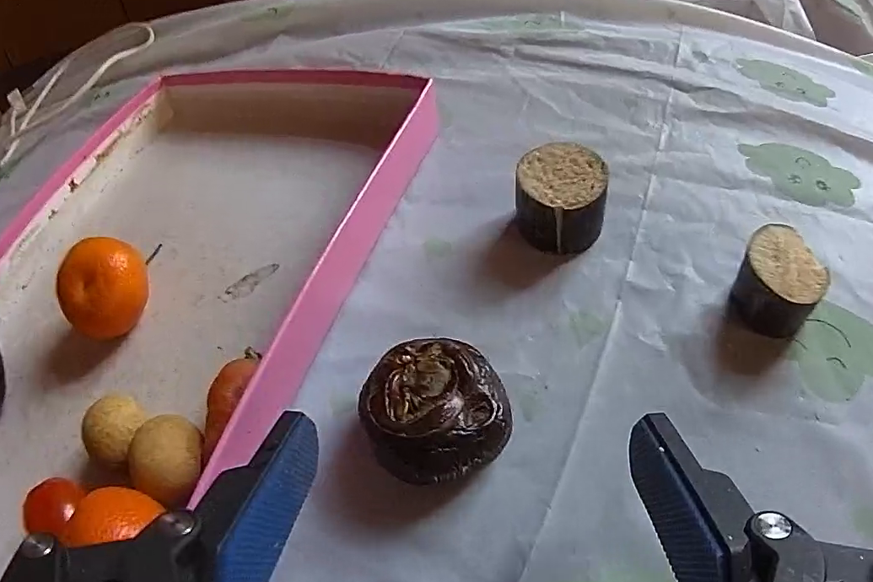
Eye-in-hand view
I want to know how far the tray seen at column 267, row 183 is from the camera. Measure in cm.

22.9 cm or so.

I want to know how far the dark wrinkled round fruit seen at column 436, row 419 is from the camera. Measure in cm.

12.2 cm or so.

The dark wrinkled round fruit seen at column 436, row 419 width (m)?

Just about 0.036 m.

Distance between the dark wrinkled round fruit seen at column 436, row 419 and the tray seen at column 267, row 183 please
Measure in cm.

About 15.9 cm.

